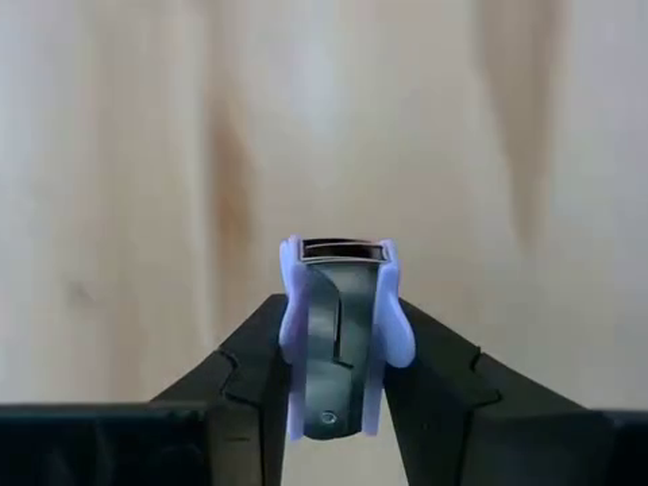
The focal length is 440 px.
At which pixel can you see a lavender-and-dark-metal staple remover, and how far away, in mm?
(338, 324), 90 mm

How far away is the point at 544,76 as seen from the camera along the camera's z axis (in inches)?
5.95

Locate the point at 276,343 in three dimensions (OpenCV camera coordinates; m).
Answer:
(-0.009, 0.018, 0.078)

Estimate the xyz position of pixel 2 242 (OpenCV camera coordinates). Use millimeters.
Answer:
(-119, 0, 152)

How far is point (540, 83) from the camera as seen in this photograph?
0.151 m

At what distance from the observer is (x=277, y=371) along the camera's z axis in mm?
74

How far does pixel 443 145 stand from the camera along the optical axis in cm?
15.1

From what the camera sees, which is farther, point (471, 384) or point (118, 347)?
point (118, 347)

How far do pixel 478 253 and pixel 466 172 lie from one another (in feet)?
0.091

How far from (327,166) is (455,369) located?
96mm

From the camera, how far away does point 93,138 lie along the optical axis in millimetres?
152

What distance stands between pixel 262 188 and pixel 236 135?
0.068 feet

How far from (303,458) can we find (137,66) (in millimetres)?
151

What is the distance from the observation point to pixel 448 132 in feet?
0.496

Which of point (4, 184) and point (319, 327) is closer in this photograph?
point (319, 327)

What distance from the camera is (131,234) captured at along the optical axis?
0.498ft

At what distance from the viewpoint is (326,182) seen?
0.151 m
